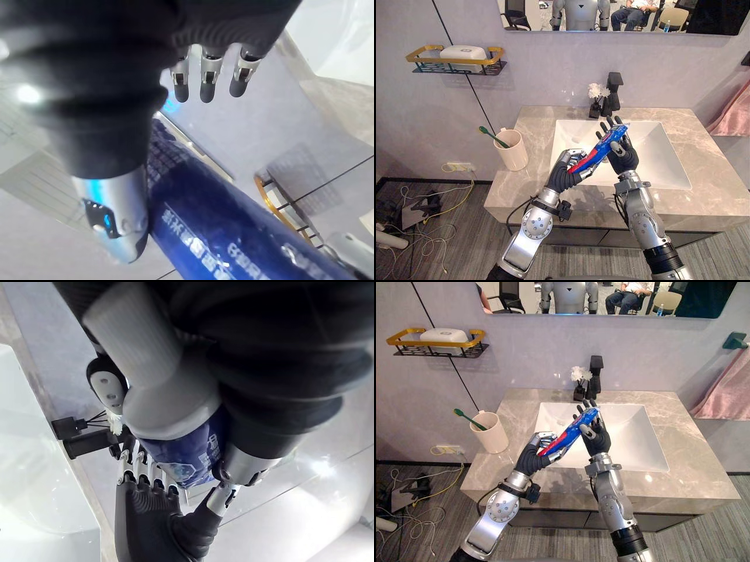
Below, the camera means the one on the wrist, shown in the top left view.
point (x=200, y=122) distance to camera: 19.6 inches
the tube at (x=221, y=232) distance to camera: 3.0 inches
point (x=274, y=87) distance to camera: 17.7 inches
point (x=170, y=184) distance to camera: 3.7 inches
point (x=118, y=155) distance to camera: 2.5 inches
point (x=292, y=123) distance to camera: 19.3 inches
